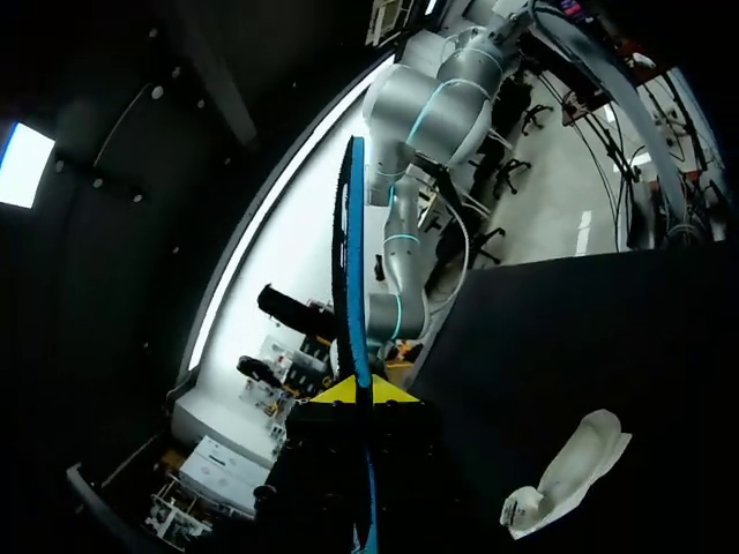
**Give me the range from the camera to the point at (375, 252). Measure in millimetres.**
3203 millimetres

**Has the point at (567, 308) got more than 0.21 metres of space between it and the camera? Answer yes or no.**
yes

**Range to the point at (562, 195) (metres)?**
1.466 metres

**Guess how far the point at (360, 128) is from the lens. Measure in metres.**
3.248 metres

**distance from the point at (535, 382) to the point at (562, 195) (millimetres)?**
1931 millimetres

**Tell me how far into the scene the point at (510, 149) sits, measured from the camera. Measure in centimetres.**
285.5 centimetres

